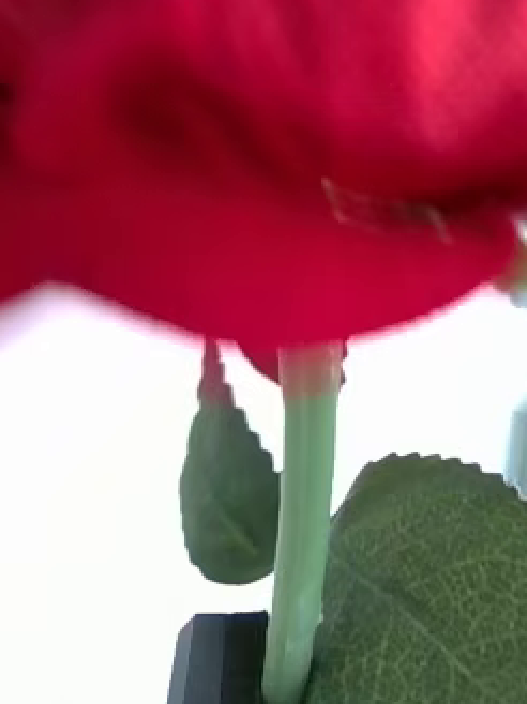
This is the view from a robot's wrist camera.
[request] Tell me if point column 43, row 683 is farther away than point column 86, row 471. Answer yes or no.
[reply] Yes
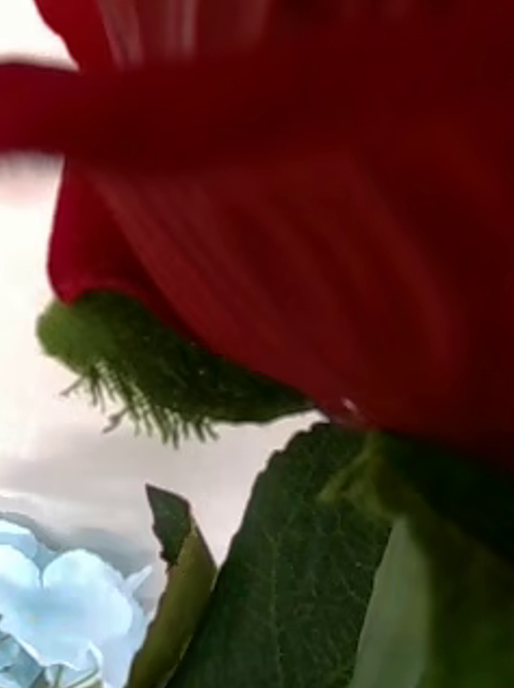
[request] Tell me if point column 83, row 567 is farther away than point column 31, row 302. Answer yes or no.
[reply] Yes
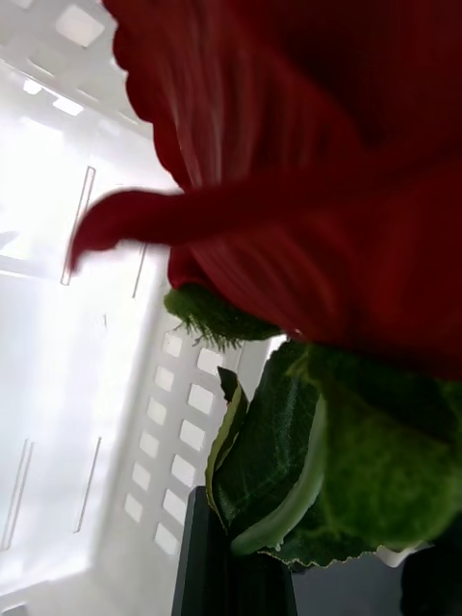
[request] Tell me if point column 122, row 472 is farther away than point column 244, row 352. Answer yes or no.
[reply] Yes
